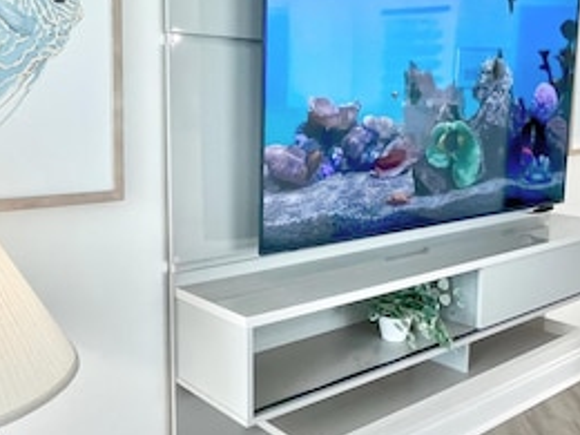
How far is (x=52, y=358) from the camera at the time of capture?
1.29 metres

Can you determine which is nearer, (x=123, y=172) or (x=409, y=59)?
(x=123, y=172)

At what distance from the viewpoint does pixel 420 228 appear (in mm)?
2689

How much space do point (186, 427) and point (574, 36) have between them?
7.04 feet

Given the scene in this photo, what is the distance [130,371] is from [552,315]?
7.74 feet

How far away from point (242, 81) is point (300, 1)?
0.24 metres

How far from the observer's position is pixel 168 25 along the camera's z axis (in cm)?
202

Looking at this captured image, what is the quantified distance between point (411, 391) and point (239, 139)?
0.87m

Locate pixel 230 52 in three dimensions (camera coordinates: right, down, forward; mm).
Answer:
(-145, -394, 2167)

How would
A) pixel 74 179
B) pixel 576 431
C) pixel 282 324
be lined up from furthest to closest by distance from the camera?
pixel 576 431, pixel 282 324, pixel 74 179

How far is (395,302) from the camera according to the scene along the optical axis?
2.48m

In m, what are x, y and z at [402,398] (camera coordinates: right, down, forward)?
(0.32, 0.51, 2.37)

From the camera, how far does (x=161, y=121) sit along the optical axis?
2031 millimetres

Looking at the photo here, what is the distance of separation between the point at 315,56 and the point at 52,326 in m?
1.16

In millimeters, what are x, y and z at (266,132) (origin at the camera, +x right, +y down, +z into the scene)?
(-58, -201, 2149)

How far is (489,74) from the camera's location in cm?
286

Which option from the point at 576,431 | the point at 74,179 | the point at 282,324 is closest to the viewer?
the point at 74,179

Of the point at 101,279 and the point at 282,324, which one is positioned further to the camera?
the point at 282,324

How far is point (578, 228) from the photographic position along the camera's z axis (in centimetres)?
319

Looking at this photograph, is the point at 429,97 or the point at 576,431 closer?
the point at 429,97

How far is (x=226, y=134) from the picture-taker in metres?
2.16

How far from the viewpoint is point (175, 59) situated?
205 cm

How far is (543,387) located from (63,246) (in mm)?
2566
